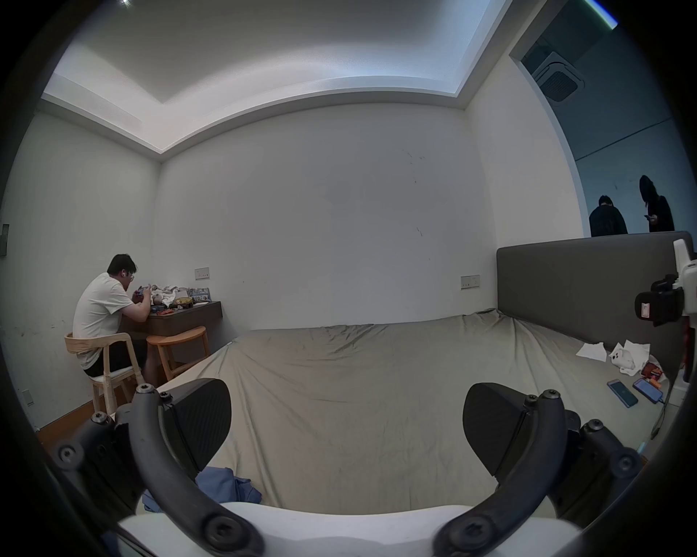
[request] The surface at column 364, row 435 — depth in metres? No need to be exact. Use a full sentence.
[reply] In camera coordinates, the surface at column 364, row 435 has a depth of 0.4 m.
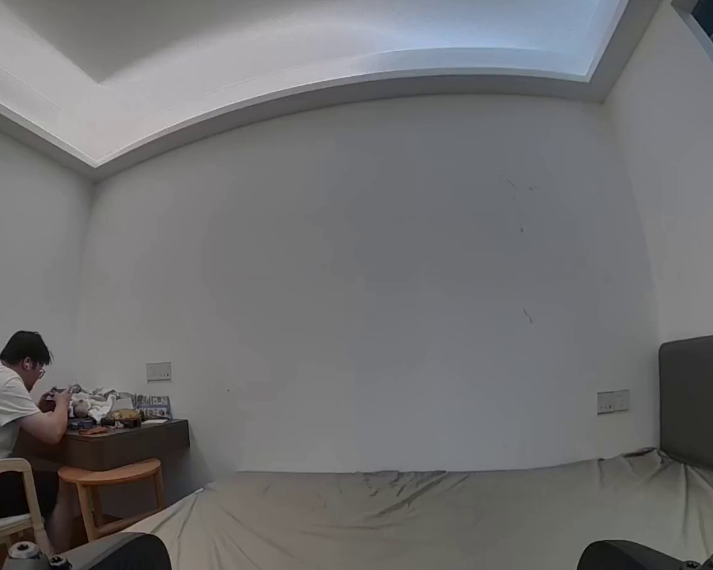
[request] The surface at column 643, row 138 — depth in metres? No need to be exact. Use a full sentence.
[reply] In camera coordinates, the surface at column 643, row 138 has a depth of 1.3 m.
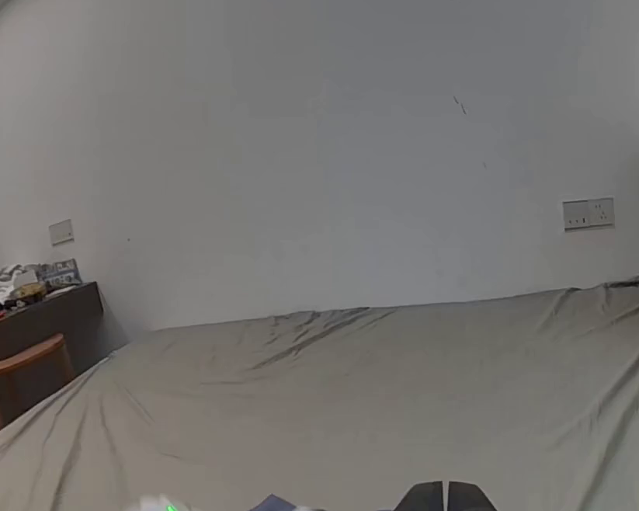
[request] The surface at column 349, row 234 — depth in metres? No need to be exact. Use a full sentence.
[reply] In camera coordinates, the surface at column 349, row 234 has a depth of 1.5 m.
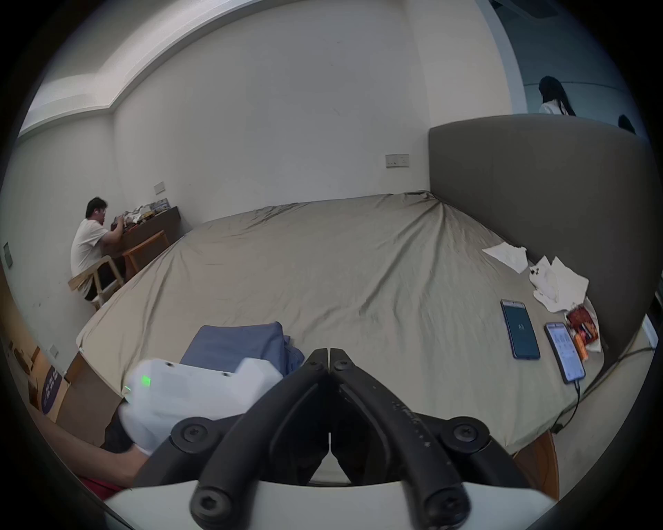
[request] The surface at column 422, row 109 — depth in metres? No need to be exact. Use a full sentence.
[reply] In camera coordinates, the surface at column 422, row 109 has a depth of 1.0 m.
